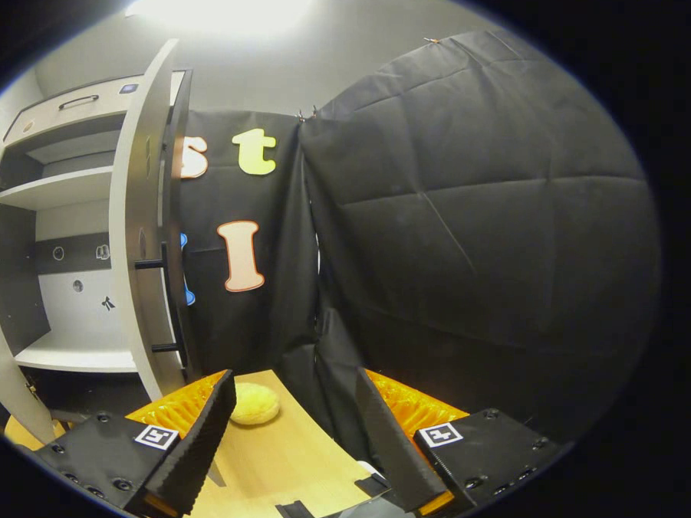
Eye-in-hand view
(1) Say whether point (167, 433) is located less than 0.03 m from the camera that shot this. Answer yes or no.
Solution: no
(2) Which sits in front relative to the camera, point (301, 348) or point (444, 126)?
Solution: point (444, 126)
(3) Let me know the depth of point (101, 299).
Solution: about 0.35 m
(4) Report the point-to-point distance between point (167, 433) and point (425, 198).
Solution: about 0.64 m
